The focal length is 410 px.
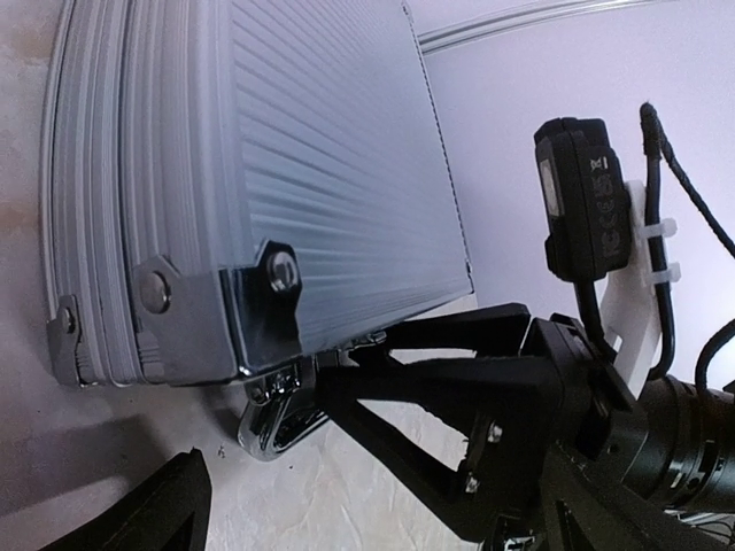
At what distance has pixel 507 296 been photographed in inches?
26.12

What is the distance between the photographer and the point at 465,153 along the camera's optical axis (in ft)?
2.184

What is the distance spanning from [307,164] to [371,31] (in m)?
0.104

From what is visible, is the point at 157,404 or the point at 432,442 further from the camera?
the point at 432,442

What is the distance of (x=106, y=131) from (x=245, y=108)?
2.7 centimetres

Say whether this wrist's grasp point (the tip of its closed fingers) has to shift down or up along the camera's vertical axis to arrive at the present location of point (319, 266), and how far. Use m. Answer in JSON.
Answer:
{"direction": "up", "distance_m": 0.052}

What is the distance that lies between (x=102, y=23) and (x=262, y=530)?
0.523 feet

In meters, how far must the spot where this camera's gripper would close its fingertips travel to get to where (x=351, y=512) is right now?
0.107

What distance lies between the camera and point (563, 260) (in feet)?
0.403

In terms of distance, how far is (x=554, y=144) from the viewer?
0.376 ft

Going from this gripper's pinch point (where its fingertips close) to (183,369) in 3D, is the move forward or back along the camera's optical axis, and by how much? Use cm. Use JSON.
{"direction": "back", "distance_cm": 4.2}

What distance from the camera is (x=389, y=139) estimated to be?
0.450 ft

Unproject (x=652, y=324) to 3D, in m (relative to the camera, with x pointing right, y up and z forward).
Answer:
(0.090, -0.015, 0.106)

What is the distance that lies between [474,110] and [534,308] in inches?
14.00

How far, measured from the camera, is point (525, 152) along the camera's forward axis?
2.059 ft

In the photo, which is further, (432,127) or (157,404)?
(432,127)

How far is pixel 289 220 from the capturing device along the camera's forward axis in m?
0.068

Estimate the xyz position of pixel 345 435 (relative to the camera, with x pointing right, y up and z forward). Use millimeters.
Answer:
(-11, -78, 188)

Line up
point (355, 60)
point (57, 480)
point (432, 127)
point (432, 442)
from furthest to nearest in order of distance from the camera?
point (432, 442) → point (432, 127) → point (355, 60) → point (57, 480)

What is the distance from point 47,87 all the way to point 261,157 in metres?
0.077

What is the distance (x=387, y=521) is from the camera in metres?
0.208

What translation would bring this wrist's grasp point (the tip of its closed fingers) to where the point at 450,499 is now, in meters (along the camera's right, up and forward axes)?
(0.025, -0.020, 0.019)

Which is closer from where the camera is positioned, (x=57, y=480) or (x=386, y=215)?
(x=57, y=480)

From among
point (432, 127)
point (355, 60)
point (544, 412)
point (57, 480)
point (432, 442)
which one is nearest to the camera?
point (57, 480)

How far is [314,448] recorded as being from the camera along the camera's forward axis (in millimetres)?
163

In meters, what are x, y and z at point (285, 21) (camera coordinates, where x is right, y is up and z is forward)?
(-0.019, 0.059, 0.079)

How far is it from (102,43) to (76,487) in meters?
0.100
